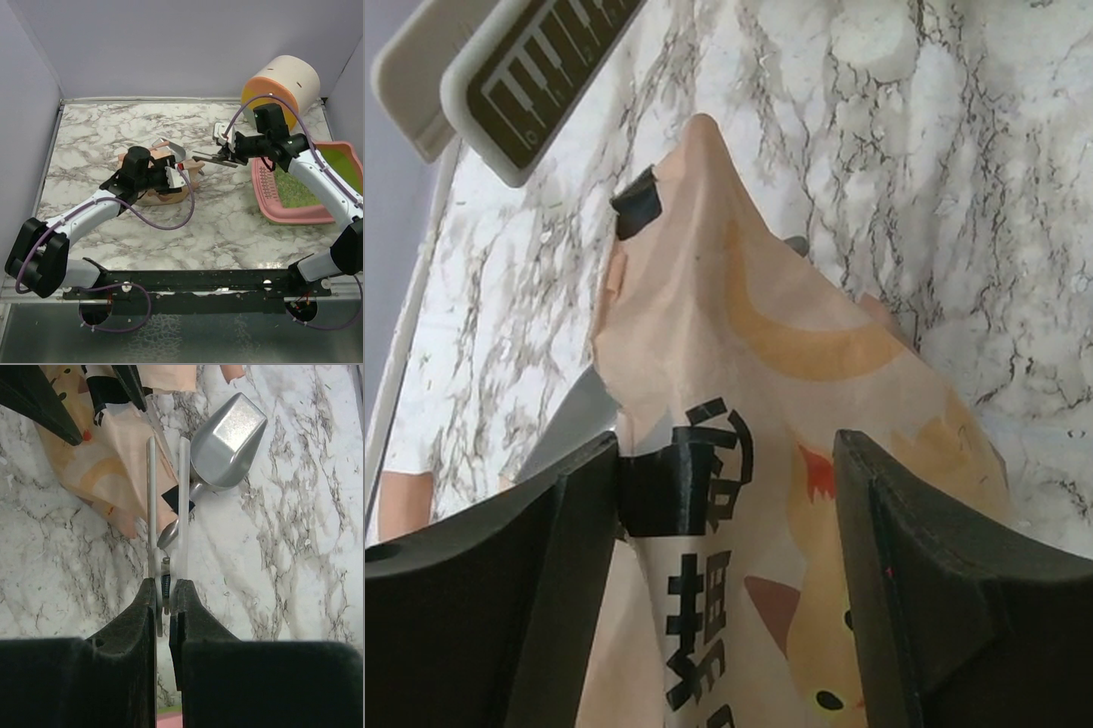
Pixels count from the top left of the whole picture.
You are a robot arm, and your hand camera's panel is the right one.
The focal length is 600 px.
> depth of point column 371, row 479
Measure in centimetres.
51.2 cm.
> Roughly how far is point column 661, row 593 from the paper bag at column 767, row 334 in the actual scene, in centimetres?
6.9 cm.
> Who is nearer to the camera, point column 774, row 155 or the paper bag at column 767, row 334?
The paper bag at column 767, row 334.
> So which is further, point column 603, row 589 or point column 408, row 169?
Point column 408, row 169.
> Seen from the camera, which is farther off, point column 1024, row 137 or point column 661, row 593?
Point column 1024, row 137.
